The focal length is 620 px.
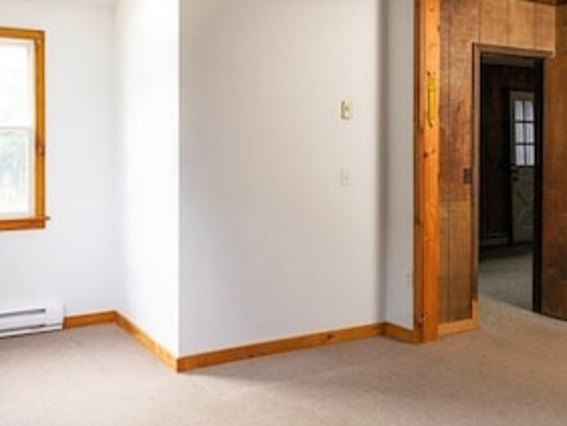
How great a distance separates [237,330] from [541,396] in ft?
5.33

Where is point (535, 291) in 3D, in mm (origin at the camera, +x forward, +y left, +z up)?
(5149, -1939, -590)

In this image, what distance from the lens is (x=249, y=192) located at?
3.68 metres

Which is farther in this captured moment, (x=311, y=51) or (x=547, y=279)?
(x=547, y=279)

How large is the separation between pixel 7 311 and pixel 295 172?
2.13 meters

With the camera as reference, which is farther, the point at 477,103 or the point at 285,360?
the point at 477,103

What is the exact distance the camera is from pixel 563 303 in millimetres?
4914

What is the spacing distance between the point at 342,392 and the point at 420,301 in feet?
3.58

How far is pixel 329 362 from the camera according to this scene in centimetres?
376

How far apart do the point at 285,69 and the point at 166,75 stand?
736 mm

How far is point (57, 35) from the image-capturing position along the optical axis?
161 inches

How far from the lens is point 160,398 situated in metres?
3.15

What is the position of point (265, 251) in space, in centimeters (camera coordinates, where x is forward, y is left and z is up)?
(377, 13, -22)

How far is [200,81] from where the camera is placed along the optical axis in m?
3.42

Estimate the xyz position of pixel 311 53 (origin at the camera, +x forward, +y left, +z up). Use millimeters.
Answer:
(3820, -164, 1003)

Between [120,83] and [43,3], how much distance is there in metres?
0.76

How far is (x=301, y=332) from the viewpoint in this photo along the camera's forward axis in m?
3.98

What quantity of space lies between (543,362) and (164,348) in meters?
2.24

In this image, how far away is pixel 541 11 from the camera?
4.81m

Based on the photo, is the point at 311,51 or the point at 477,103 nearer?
the point at 311,51

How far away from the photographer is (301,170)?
386cm
